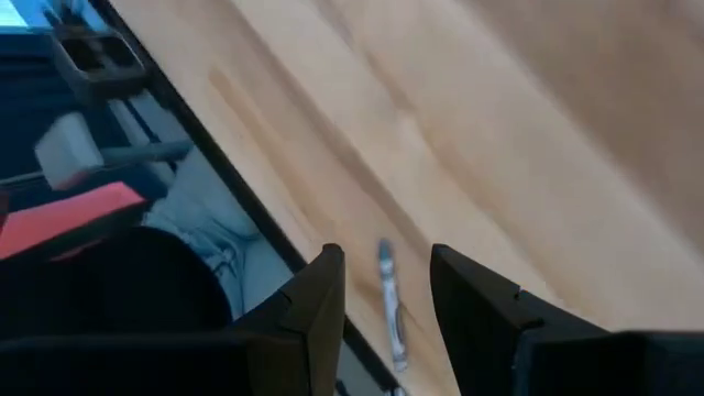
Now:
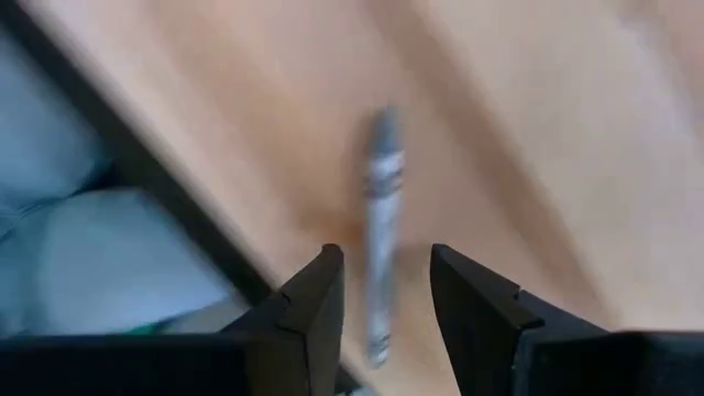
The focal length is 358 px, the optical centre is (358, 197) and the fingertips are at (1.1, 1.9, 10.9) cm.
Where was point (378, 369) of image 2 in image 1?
[403, 371]
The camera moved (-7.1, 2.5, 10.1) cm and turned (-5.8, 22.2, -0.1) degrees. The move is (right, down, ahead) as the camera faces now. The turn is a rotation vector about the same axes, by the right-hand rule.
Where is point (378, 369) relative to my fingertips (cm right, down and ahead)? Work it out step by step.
Same point in image 1: (403, 371)
Lens distortion: small
Corrected for the turn = (403, 371) rotated by (5.8, -22.2, 0.1) degrees = (263, 332)
Parallax in x = 263 − 378 = -115 px
Pixels from centre = 263 − 358 = -95 px
Depth = (focal length × move right − pixels from centre × move ahead) ÷ parallax = (358 × (-7.1) − (-95) × 10.1) ÷ (-115) = (-2541.8 − (-959.5)) ÷ (-115) = -1582.3 ÷ (-115) = 13.8 cm
Right of the camera = (x − centre x) × depth ÷ focal length = (378 − 358) × 13.8 ÷ 358 = 0.8 cm
Down from the camera = (y − centre y) × depth ÷ focal length = (369 − 197) × 13.8 ÷ 358 = 6.6 cm
Offset = (right, down, depth) − fingertips = (0.8, 6.6, 13.8) − (1.1, 1.9, 10.9) = (-0.3, 4.7, 2.9) cm
Between the fingers? no
